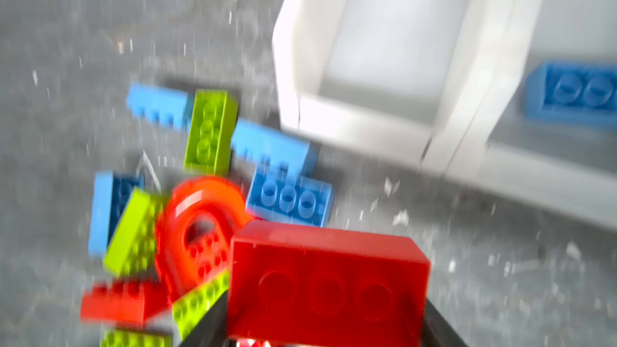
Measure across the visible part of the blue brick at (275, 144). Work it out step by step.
Real size ~ 2.7 cm
Edge pixels: (268, 166), (280, 131)
Size in pixels = sqrt((280 - 268)**2 + (166 - 131)**2) = 37 px
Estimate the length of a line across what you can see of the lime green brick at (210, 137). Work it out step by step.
Real size ~ 6.8 cm
Edge pixels: (205, 173), (218, 90)
Size in pixels = sqrt((218 - 205)**2 + (173 - 90)**2) = 84 px
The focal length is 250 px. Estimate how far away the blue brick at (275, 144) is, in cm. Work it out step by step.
Distance from the camera = focal length * real size / size in pixels = 250 * 2.7 / 37 = 18.2 cm
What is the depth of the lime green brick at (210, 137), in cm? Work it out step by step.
Distance from the camera = focal length * real size / size in pixels = 250 * 6.8 / 84 = 20.2 cm
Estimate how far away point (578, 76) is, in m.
0.156
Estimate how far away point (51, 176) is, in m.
0.273
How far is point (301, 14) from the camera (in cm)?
14.8
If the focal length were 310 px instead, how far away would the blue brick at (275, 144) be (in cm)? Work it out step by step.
Distance from the camera = focal length * real size / size in pixels = 310 * 2.7 / 37 = 22.6 cm
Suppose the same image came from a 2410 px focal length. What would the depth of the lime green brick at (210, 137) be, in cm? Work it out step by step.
Distance from the camera = focal length * real size / size in pixels = 2410 * 6.8 / 84 = 195.1 cm
